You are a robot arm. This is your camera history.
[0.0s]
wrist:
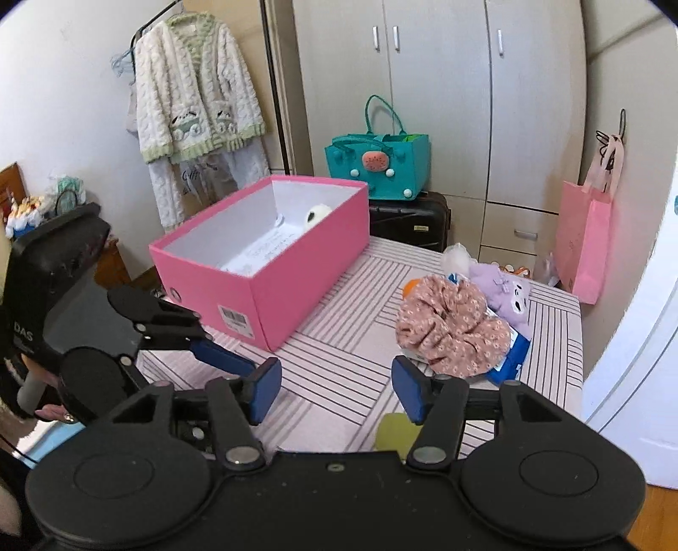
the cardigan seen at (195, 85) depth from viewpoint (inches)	38.3
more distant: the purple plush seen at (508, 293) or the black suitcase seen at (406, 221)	black suitcase
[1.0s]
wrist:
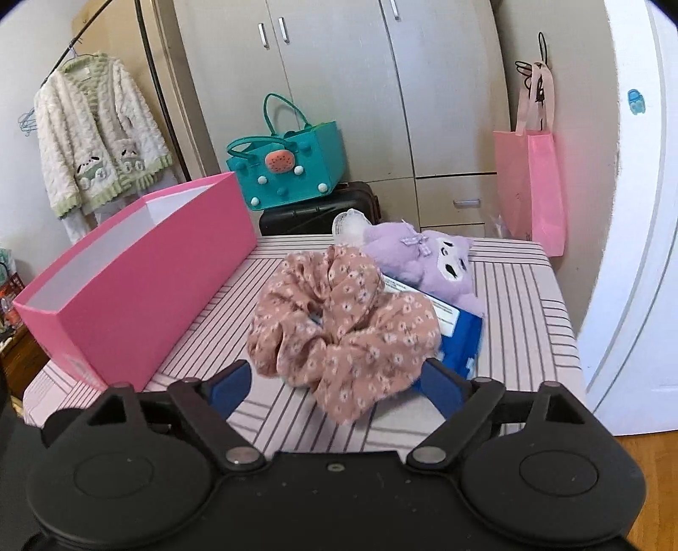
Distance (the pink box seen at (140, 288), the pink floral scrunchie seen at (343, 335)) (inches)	7.7
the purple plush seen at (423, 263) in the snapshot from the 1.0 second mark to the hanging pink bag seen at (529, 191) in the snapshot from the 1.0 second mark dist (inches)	18.4
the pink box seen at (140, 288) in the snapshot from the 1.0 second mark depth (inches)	9.7
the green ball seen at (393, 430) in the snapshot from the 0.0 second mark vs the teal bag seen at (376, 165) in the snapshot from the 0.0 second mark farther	teal bag
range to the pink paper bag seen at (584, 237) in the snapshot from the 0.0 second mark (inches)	22.0
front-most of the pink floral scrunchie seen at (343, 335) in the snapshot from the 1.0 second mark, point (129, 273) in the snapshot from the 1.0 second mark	pink floral scrunchie seen at (343, 335) in the snapshot from the 1.0 second mark
